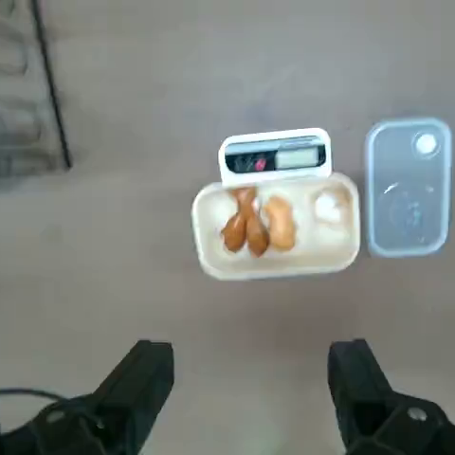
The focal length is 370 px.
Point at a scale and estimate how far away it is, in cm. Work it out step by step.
Position in the image: (275, 158)
Endpoints: (218, 162), (330, 149)
Apparent span = sqrt((330 - 218)^2 + (162 - 149)^2) = 113 px
Real span ≈ 15.2 cm
Depth = focal length * real span / apparent span = 370 * 15.2 / 113 = 49.8 cm
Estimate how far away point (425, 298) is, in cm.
56.1
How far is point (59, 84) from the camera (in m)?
0.494
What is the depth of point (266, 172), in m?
0.500
